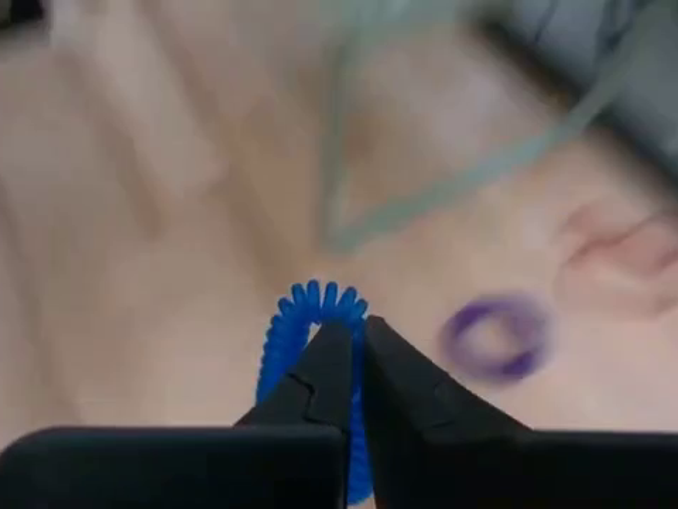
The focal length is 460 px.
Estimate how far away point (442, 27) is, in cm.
38.0
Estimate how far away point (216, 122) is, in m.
0.321
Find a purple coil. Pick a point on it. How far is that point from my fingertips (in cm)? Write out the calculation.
Where the fingertips would meet: at (359, 335), depth ≈ 10.9 cm
Purple coil: at (496, 337), depth ≈ 25.2 cm
Ahead = object depth − fingertip depth = 25.2 − 10.9 = 14.3 cm
Right of the fingertips ≈ 9.0 cm
Down from the fingertips ≈ 2.5 cm
Total distance = √(ahead² + right² + down²) = √(14.3² + 9.0² + 2.5²) = 17.1 cm
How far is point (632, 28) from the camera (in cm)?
28.0
